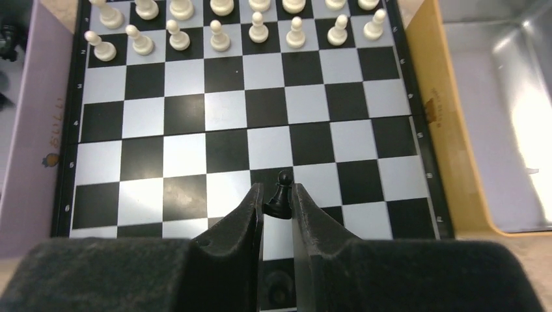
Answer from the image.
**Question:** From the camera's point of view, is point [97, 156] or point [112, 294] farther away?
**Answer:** point [97, 156]

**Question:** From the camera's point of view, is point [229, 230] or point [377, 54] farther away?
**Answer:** point [377, 54]

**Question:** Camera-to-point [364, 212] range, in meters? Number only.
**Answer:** 0.199

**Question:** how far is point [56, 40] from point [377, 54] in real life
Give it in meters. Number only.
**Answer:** 0.254

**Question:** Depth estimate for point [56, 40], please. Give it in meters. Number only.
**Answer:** 0.217

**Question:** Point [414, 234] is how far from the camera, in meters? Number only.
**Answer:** 0.196

